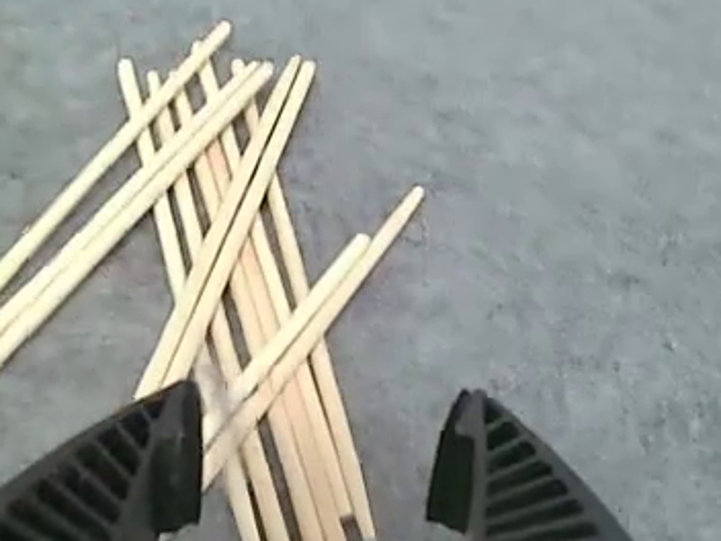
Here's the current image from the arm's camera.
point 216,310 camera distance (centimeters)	28
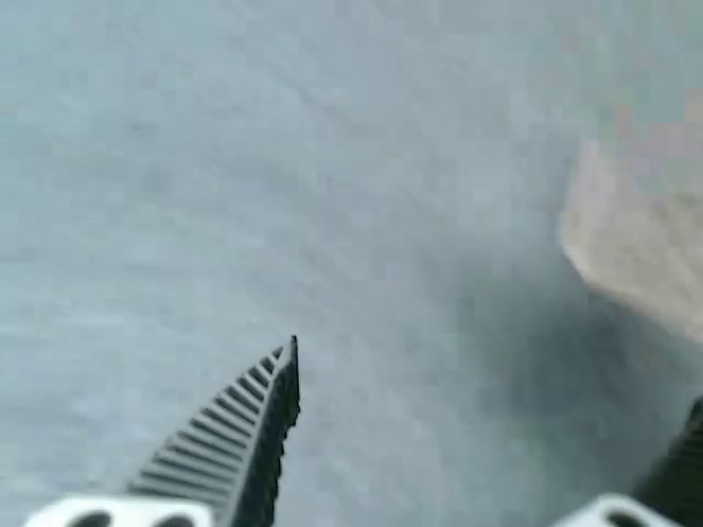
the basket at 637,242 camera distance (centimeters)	23
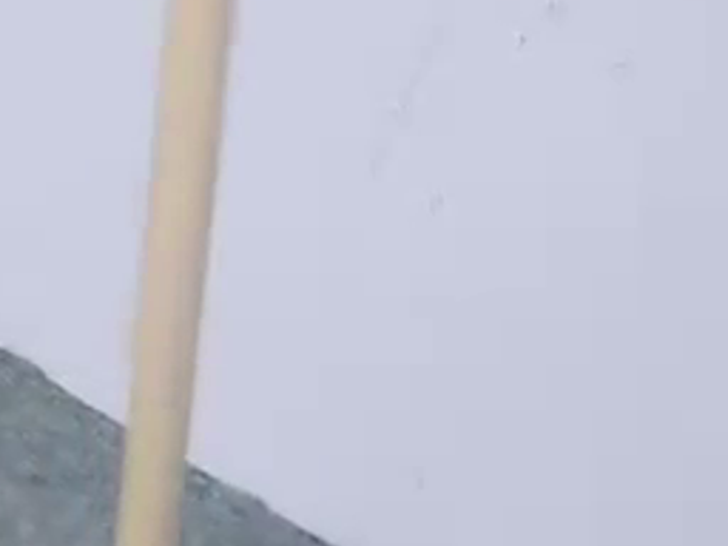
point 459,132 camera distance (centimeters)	38
